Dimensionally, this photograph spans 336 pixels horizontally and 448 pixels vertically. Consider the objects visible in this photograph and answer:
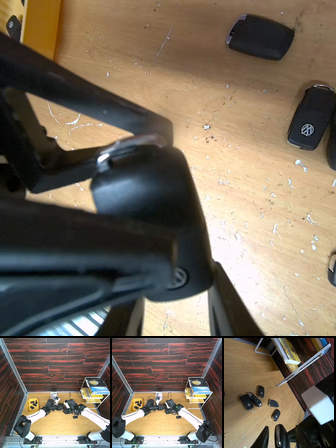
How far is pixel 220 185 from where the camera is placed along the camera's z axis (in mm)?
253

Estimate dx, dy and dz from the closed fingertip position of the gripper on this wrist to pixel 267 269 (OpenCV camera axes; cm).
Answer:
(12.2, 6.7, 13.7)

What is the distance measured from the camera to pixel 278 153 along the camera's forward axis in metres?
0.230

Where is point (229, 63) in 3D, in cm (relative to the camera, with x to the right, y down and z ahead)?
(8.3, -13.1, 25.2)

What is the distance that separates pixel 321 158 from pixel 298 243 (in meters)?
0.097

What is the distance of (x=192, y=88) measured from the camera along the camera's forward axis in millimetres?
268

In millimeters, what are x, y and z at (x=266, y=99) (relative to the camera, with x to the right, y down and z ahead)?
(125, -80, 236)

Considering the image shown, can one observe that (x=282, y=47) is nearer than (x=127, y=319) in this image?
No

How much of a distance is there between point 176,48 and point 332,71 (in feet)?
0.649

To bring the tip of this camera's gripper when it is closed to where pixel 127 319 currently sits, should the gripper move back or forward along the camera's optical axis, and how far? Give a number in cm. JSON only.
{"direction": "back", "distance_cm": 3.0}

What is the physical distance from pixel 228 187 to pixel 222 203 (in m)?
0.021

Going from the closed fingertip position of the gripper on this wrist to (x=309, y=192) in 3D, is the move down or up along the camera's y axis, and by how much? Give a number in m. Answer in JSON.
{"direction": "up", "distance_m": 0.023}

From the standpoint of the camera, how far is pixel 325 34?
215 mm

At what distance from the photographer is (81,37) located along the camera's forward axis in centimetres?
34.0

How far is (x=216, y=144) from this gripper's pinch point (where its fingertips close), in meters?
0.190

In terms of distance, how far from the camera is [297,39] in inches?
8.85

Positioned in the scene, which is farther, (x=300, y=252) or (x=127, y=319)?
(x=300, y=252)

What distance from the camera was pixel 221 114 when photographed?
254 mm

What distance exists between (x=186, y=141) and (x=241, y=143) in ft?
0.241

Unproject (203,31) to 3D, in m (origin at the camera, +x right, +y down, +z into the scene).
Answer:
(0.051, -0.181, 0.264)

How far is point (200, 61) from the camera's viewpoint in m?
0.265

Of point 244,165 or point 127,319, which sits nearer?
point 127,319

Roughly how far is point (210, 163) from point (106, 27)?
0.279 meters

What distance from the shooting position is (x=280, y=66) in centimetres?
23.1

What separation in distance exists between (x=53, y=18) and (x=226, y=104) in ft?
1.112
